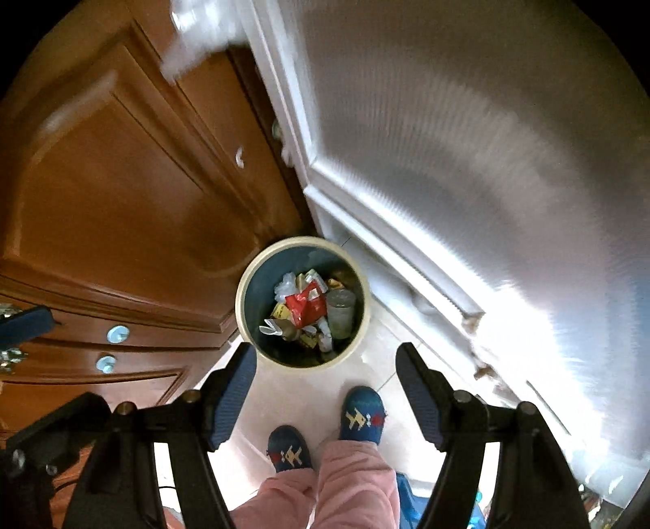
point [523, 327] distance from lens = 16.1cm.
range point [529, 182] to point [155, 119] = 25.5cm.
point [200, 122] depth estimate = 17.4cm.
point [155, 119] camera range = 13.6cm.
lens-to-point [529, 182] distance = 8.1cm.
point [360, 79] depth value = 10.8cm.
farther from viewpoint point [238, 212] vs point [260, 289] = Point [260, 289].
